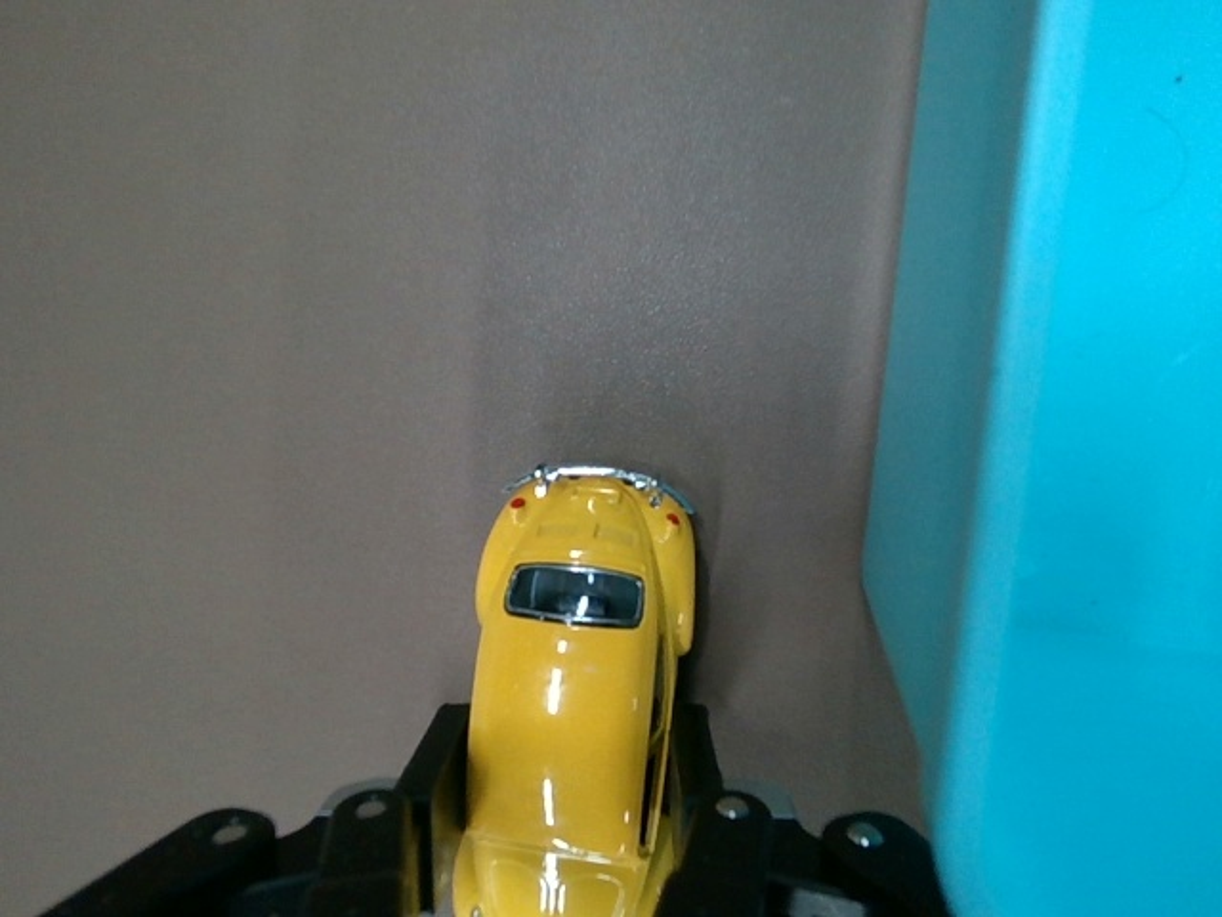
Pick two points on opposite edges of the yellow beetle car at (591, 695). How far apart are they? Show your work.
Real size ≈ 3.8 cm
Endpoints: (474, 687), (672, 702)
Size in pixels = √((672 - 474)² + (702 - 687)²) = 199 px
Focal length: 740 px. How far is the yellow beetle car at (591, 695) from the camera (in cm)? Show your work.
Depth = focal length × real size / size in pixels = 740 × 3.8 / 199 = 14.1 cm
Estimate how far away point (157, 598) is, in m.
0.185
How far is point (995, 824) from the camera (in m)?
0.079
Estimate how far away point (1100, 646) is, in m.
0.147
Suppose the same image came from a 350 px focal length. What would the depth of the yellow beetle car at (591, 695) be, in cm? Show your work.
Depth = focal length × real size / size in pixels = 350 × 3.8 / 199 = 6.7 cm
